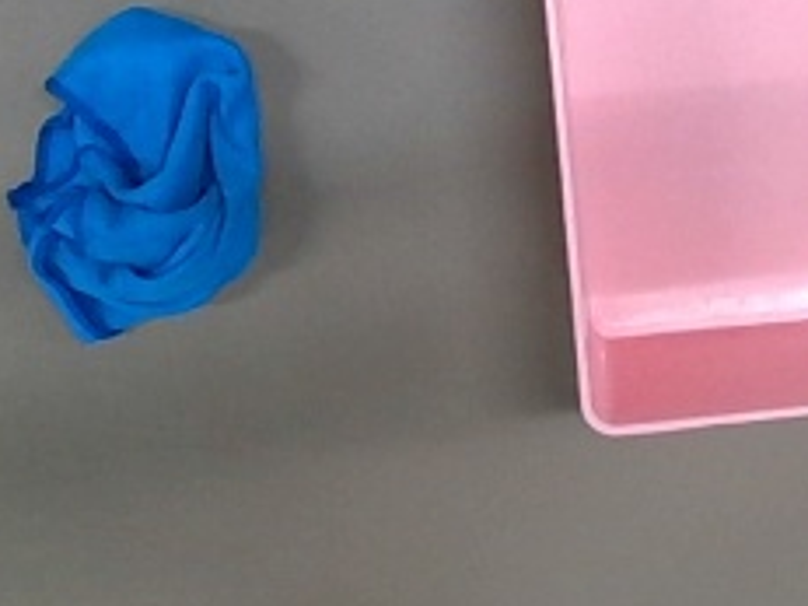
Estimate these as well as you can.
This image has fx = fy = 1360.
**Question:** One statement says the blue cloth located at 138,211 is right of the image centre; another says it is left. Which should be accepted, the first or the second?
[1] the second
[2] the first
**Answer:** 1

**Question:** Which way, left or right, is the wrong direction to pan the camera to centre the blue cloth located at 138,211?
[1] right
[2] left
**Answer:** 1

